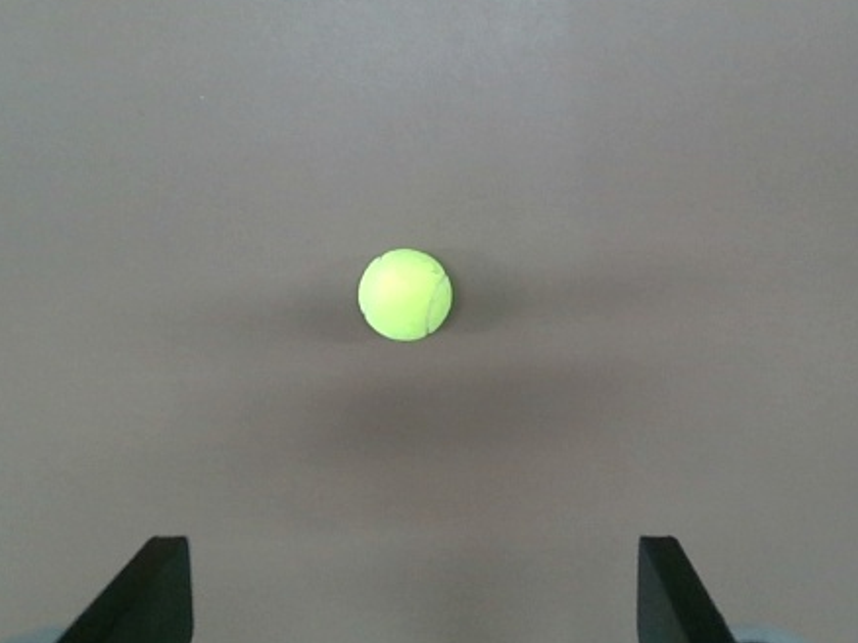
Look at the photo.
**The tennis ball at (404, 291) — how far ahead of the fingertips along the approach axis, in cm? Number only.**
36.5

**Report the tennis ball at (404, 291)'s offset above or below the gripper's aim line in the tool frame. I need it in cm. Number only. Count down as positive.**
-1.0

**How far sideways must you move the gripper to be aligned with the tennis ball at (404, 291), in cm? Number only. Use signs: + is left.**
+3.2

